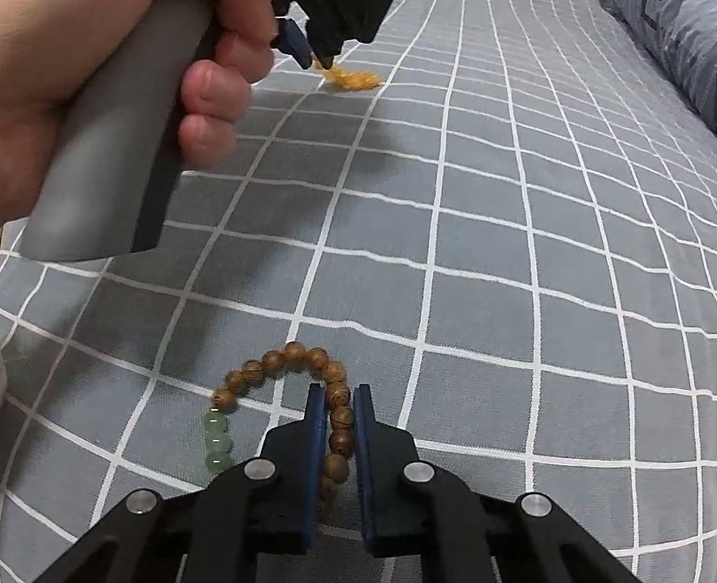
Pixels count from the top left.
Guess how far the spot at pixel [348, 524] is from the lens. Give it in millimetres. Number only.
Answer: 102
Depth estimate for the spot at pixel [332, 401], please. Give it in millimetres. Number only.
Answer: 112
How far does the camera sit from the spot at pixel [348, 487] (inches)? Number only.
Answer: 4.3
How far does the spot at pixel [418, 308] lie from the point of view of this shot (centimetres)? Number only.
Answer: 15.0
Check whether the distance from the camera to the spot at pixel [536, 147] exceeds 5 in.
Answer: yes
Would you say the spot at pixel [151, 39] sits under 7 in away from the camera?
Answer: yes
